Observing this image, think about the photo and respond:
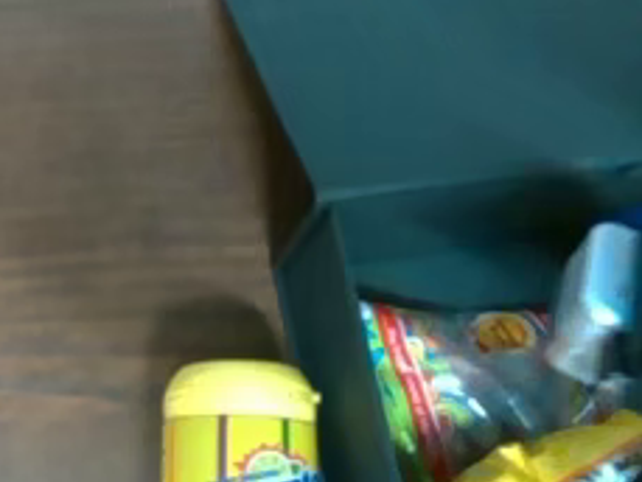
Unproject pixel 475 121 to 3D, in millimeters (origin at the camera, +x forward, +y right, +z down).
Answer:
(368, 58, -47)

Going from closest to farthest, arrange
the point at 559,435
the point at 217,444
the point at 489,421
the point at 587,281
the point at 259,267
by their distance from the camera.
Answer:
the point at 587,281 < the point at 217,444 < the point at 559,435 < the point at 489,421 < the point at 259,267

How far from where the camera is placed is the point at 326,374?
356mm

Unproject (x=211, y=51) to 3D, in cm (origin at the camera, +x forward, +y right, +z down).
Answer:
(42.8, -5.3, -9.0)

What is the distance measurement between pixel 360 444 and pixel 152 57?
203 millimetres

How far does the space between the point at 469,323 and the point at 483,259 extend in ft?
0.108

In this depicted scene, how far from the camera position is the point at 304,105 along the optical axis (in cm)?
36.0

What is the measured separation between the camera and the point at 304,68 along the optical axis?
1.239 feet

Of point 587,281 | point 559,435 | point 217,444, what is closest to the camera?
point 587,281

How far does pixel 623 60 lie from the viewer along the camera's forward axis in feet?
1.344

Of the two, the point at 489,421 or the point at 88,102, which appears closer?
the point at 489,421

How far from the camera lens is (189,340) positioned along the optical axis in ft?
1.248

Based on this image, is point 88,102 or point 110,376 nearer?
point 110,376

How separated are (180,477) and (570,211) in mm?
192

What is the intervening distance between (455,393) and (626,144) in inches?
4.56

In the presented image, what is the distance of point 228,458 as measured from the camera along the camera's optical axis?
1.030 ft

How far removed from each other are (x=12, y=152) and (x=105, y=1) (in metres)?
0.090

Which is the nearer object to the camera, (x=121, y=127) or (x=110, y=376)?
(x=110, y=376)

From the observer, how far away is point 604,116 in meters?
0.381

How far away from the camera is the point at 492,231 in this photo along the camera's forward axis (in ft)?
1.281

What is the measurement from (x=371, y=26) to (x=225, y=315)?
0.142 m

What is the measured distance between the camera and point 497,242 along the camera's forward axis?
0.401 meters

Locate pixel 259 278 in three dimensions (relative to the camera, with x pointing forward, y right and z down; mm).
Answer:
(397, -28, 16)
